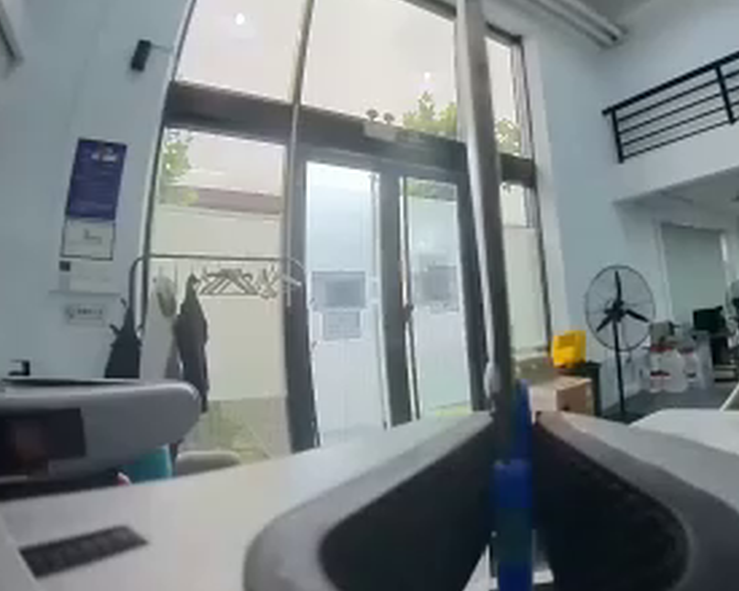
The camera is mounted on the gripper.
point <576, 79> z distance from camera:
12.5 feet.
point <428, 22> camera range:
11.5 feet.
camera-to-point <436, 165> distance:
11.0 feet.
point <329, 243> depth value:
9.9 feet.
